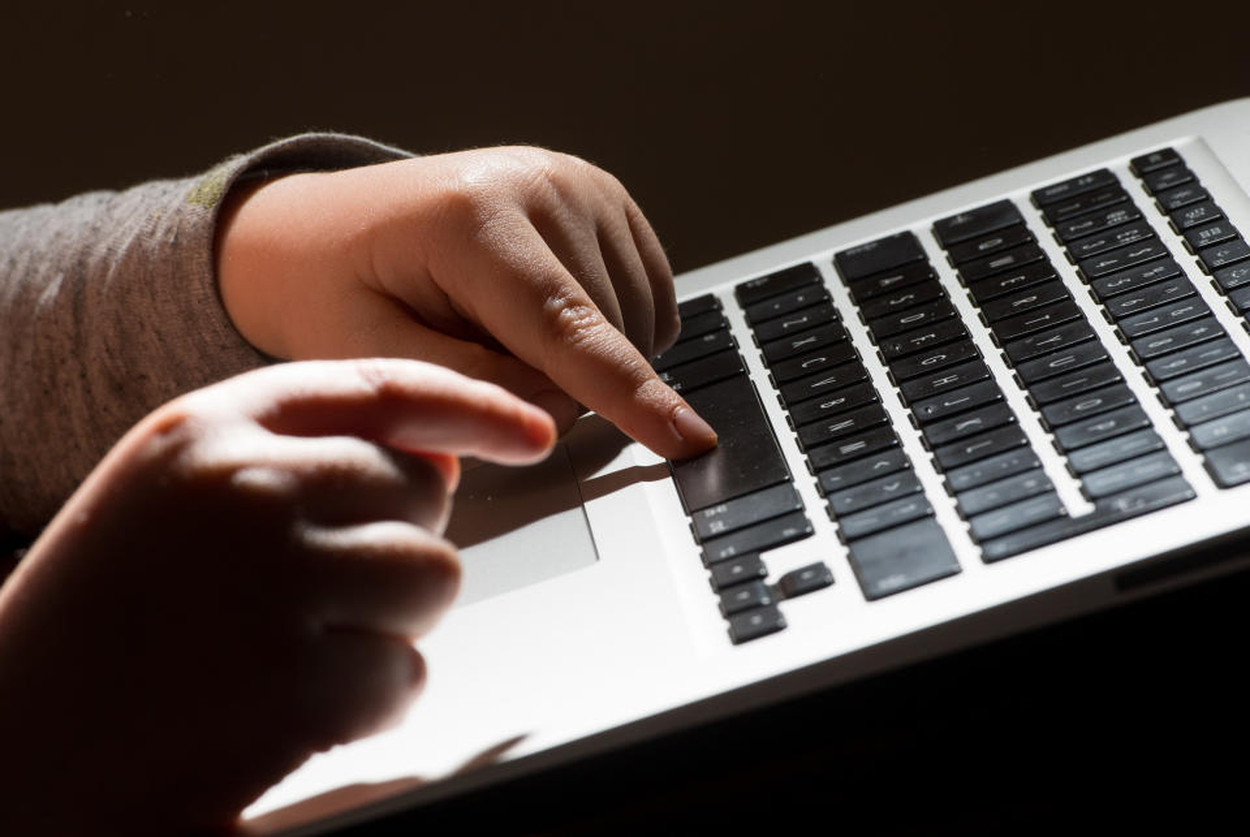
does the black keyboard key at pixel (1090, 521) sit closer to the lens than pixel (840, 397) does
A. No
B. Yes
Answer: B. Yes
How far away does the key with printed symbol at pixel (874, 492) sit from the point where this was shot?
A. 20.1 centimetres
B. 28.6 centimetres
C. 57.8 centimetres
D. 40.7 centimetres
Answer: B. 28.6 centimetres
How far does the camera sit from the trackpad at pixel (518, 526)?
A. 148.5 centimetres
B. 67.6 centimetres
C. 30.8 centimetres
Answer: C. 30.8 centimetres
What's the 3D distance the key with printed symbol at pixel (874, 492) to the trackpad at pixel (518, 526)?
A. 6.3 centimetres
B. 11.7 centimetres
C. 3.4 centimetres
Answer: A. 6.3 centimetres
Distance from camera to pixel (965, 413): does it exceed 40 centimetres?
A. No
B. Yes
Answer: A. No
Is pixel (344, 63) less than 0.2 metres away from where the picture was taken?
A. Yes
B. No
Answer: B. No
